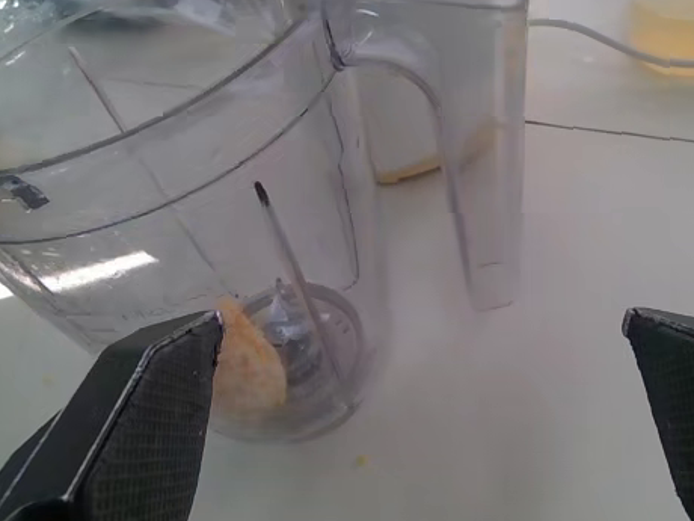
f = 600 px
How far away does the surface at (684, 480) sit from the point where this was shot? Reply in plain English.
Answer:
That's 8.1 centimeters.
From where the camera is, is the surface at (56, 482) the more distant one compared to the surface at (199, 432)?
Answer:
no
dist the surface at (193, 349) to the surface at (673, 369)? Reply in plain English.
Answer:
They're about 7.0 centimeters apart.
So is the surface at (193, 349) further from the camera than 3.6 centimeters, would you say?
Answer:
yes
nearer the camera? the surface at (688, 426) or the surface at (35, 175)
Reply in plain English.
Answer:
It's the surface at (688, 426).
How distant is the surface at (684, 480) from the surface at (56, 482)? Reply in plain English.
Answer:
Roughly 7.9 centimeters in a straight line.
